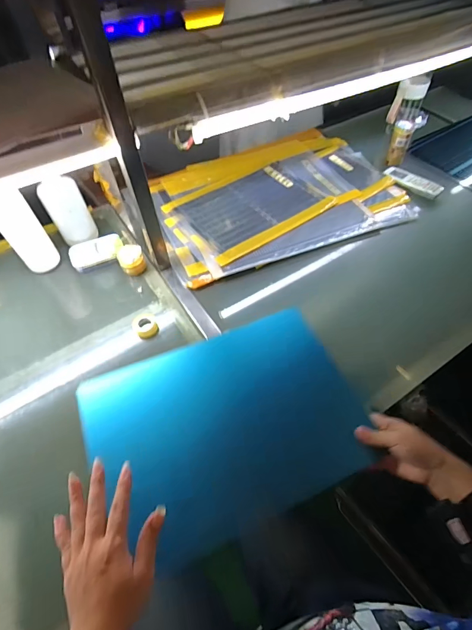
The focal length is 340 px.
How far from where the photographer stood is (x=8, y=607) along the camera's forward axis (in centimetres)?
44.6

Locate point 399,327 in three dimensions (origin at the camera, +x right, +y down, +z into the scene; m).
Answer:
(0.367, 0.028, 0.739)

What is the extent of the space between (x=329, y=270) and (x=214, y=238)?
35.4cm

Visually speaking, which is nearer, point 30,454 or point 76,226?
point 30,454

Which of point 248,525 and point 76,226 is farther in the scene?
point 76,226

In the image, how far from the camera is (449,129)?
102.7 centimetres

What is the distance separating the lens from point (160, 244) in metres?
0.69

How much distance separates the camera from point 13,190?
65.4 cm

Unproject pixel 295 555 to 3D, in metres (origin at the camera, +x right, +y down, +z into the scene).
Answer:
(0.091, 0.359, 0.498)

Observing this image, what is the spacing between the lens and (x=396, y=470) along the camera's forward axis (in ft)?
1.53

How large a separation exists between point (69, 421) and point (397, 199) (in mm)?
883

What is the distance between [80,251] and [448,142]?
1.09 m

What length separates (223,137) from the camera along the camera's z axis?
139.0 cm

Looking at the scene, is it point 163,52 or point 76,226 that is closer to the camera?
point 163,52

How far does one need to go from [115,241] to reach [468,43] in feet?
2.98

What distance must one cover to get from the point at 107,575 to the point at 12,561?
24.1cm

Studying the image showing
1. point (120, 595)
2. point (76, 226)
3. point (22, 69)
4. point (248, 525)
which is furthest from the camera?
point (76, 226)

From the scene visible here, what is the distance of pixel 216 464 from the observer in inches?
20.82

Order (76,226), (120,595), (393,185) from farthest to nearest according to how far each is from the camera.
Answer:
(393,185)
(76,226)
(120,595)

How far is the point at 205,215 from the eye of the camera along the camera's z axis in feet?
2.77

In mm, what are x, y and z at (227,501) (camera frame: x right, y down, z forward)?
(-11, 282, 512)

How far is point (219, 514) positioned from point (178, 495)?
6.6 centimetres

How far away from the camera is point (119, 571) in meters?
0.34
